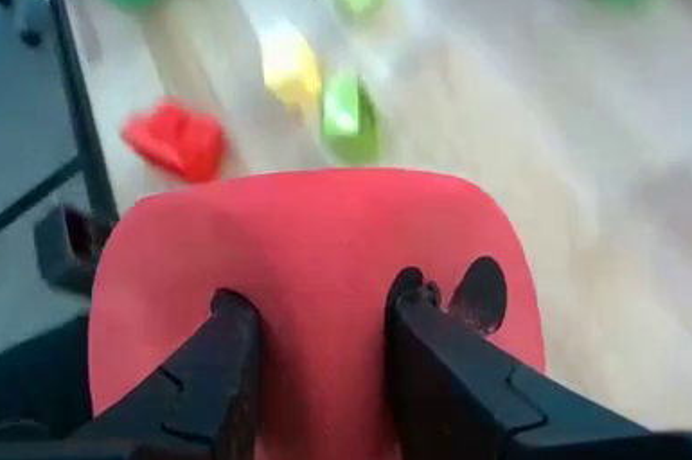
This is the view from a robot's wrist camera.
<question>Is the red die at (173, 135) more than 0.6 inches in width? Return a boolean.</question>
<answer>true</answer>
<question>Quick one: depth of the red die at (173, 135)? (in inches)</question>
<answer>13.9</answer>
